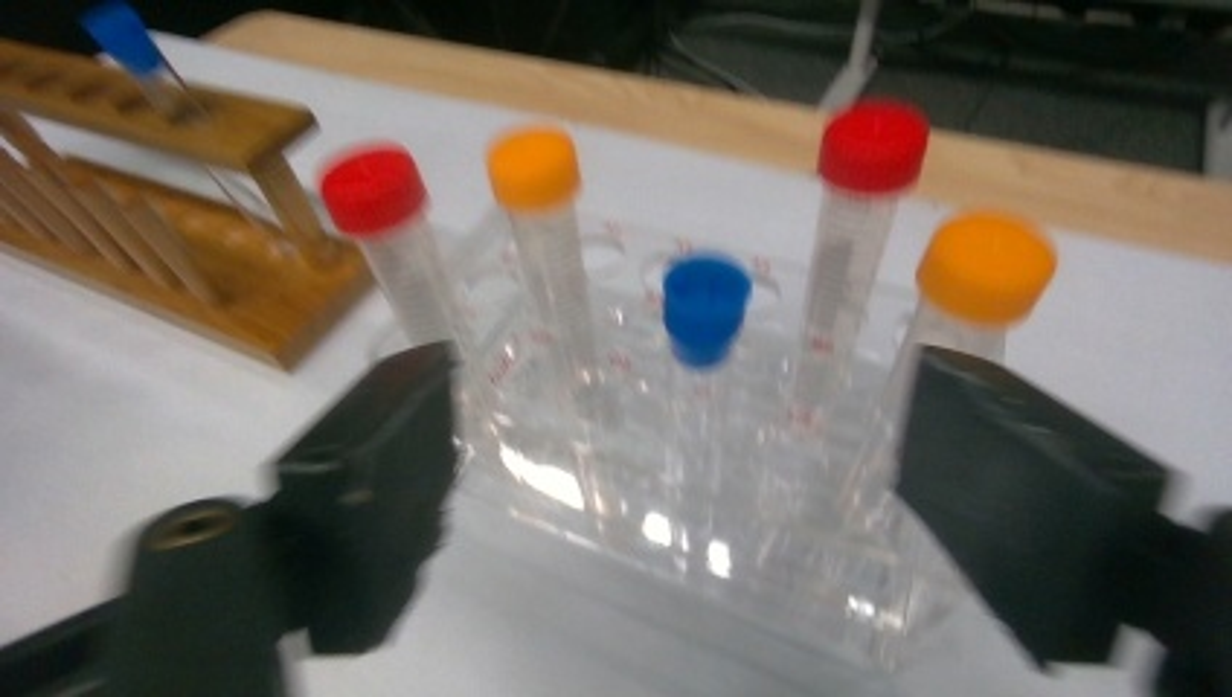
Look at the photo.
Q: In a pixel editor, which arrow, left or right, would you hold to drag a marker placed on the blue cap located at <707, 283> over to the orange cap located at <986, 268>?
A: Right
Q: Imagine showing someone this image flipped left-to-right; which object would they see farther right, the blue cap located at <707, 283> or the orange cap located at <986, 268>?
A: The blue cap
